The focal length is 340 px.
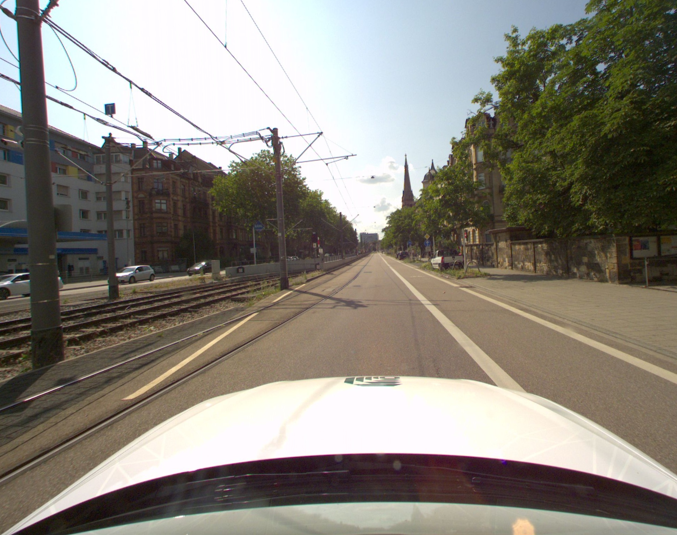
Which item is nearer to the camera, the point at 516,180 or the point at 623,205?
the point at 623,205

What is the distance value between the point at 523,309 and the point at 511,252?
13.4m

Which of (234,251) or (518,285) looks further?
(234,251)

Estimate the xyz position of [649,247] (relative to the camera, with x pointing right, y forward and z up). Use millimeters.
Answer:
(10643, 10639, 659)

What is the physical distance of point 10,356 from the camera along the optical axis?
638 centimetres

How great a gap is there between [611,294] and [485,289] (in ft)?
13.1

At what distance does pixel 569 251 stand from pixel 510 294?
18.8ft

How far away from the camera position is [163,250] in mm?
54163

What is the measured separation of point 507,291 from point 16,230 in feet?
126

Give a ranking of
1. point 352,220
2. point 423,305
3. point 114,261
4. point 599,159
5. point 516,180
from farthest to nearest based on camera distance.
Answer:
point 114,261 > point 352,220 > point 516,180 > point 599,159 > point 423,305

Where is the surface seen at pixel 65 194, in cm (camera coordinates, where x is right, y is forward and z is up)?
(-3649, 4868, 989)

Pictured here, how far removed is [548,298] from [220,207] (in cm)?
5703

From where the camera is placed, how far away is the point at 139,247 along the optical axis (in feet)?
177

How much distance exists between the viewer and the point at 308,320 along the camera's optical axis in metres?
7.83

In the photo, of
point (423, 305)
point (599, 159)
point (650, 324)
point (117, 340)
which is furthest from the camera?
point (599, 159)

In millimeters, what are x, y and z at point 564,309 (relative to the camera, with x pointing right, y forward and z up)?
(5407, 7682, -989)

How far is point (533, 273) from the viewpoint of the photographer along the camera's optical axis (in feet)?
53.9

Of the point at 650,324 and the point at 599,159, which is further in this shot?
the point at 599,159

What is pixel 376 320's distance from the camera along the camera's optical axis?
7.56 metres

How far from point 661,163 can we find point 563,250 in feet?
16.4

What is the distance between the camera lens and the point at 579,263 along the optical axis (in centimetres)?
1310

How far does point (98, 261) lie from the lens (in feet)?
176

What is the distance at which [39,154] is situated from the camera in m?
5.60
